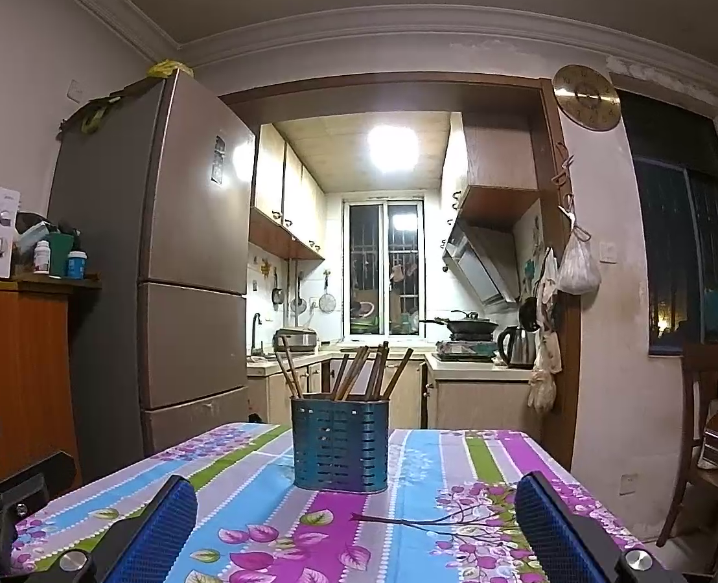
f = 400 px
(1) Taking depth into account, what's the distance between point (77,342) and point (472,495)?
Solution: Around 117.6 centimetres, point to point.
(2) Let me know the depth of point (541,464).
Solution: That's 61.8 centimetres.
(3) Which is farther out, point (197,51) or point (201,251)?
Solution: That's point (197,51).
(4) Distance to point (77,342) exceeds distance to point (457,548) by how much?
Solution: About 66.4 centimetres further away.
(5) From where this photo was taken, how far away is point (472,495)?
Solution: Close to 50.0 centimetres.
(6) Find the depth of point (331,475).
Solution: Estimated at 54.1 centimetres.
(7) Give me the direct distance from point (457,548) to point (331,475).
Solution: Approximately 23.9 centimetres.
(8) how far is it point (201,251) to point (541,464)
Solution: It comes to 110.9 centimetres.
